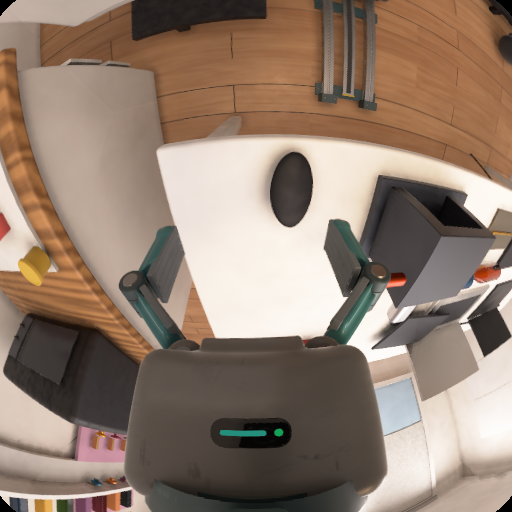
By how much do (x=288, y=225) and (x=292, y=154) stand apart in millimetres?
99

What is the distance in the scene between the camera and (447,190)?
23.8 cm

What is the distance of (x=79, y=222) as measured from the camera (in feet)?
1.25

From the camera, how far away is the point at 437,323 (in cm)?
52.6

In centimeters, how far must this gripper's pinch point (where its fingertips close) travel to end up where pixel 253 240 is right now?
19.2

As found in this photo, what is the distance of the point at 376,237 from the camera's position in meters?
0.30

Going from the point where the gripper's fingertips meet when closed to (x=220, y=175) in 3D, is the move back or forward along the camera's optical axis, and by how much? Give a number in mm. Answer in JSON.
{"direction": "forward", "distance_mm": 119}

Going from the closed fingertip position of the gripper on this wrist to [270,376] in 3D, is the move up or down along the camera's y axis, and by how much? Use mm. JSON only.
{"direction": "down", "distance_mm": 44}

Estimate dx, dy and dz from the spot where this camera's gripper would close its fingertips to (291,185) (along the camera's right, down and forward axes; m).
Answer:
(0.044, -0.071, 0.104)

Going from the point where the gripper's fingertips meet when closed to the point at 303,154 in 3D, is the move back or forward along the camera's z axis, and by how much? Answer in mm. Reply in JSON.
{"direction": "forward", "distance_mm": 101}

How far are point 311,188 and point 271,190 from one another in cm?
5.3

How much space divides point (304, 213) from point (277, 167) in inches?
3.02

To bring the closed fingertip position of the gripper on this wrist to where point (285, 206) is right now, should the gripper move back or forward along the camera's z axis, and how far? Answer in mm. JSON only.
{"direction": "forward", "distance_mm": 123}

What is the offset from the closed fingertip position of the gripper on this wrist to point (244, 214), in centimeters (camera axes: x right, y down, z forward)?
(-1.4, -4.6, 16.0)

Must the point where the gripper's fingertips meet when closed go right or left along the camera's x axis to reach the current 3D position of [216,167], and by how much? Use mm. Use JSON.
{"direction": "left", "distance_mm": 48}

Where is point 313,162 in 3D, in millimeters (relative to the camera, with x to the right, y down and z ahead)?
(73, -118, 243)

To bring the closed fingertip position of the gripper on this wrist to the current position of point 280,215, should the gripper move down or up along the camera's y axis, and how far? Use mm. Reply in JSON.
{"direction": "up", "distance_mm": 39}

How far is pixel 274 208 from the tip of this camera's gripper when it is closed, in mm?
139

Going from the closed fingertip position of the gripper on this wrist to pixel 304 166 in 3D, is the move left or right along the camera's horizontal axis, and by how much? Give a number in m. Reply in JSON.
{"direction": "right", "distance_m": 0.059}

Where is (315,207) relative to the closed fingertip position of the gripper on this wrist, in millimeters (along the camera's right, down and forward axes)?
(87, -56, 152)
